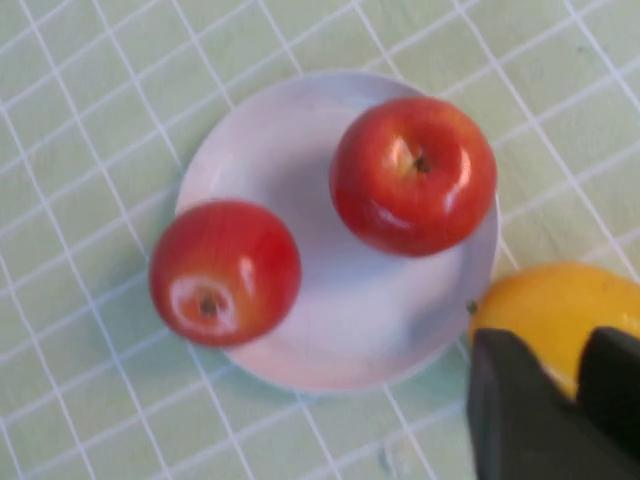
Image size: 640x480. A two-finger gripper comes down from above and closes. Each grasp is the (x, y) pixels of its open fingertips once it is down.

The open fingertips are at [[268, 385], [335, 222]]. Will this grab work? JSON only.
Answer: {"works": false, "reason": "slips"}

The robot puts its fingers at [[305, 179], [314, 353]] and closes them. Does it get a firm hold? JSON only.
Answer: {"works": false, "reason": "misses"}

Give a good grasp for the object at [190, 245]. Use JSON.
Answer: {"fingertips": [[215, 359], [240, 188]]}

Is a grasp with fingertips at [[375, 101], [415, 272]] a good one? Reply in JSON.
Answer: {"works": true}

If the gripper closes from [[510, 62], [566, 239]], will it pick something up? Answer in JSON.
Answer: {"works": false, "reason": "misses"}

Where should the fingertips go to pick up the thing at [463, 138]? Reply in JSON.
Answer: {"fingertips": [[332, 224], [497, 137]]}

